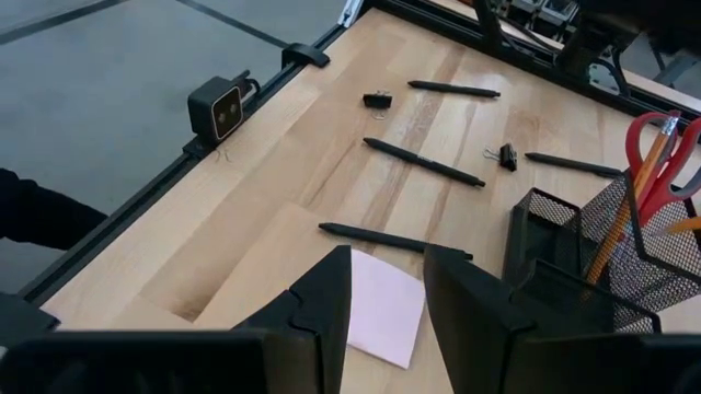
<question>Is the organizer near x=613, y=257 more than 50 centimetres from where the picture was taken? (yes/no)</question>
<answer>no</answer>
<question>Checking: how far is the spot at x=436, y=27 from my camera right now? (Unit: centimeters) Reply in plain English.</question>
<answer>62.1 centimetres, roughly.</answer>
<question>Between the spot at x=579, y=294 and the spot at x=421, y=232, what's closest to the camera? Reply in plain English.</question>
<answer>the spot at x=579, y=294</answer>
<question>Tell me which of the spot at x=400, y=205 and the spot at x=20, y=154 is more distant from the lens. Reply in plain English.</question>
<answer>The spot at x=20, y=154.</answer>
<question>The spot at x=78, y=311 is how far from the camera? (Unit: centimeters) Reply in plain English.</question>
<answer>Estimated at 23.6 centimetres.</answer>
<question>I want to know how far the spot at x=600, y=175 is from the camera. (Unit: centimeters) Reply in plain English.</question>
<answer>The depth is 46.4 centimetres.</answer>
